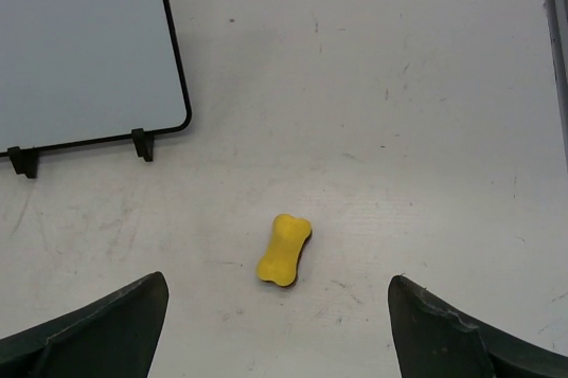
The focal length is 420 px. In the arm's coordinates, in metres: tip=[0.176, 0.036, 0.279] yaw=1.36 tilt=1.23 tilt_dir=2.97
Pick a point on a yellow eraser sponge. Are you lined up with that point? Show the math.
Yellow eraser sponge: pixel (278, 267)
Going straight down, the gripper lands at: (318, 347)
Gap right in the picture ≈ -0.038 m
Gap up in the picture ≈ 0.075 m
Picture right, in the arm's axes = (cos(yaw), sin(yaw)) = (cos(1.36), sin(1.36)) = (0.209, 0.978)
Picture up, in the arm's axes = (-sin(yaw), cos(yaw)) = (-0.978, 0.209)
Move = gap right × picture right + gap up × picture up = -0.038 × (0.209, 0.978) + 0.075 × (-0.978, 0.209) = (-0.081, -0.021) m
Target = tip + move = (0.176, 0.036) + (-0.081, -0.021) = (0.095, 0.015) m
Length of the move = √((-0.081)² + (-0.021)²) = 0.084 m
Lined up (within 0.02 m)? 0.084 ≥ 0.02, so no
